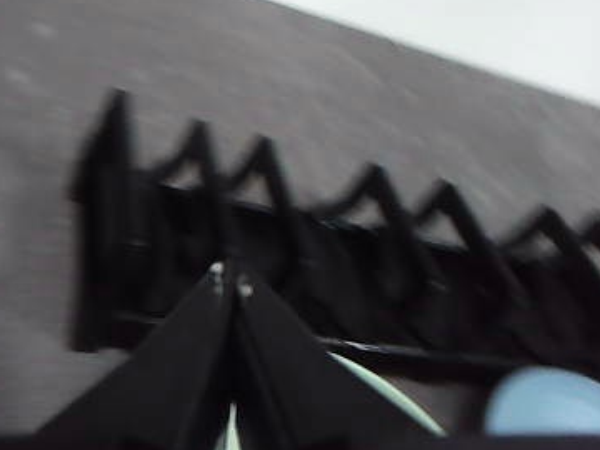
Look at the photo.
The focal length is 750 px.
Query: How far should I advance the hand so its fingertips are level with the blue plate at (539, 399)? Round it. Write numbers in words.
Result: twenty-seven centimetres
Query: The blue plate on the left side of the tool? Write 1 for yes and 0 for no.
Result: 0
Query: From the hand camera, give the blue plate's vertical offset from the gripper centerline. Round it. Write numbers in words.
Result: down by twenty-four centimetres
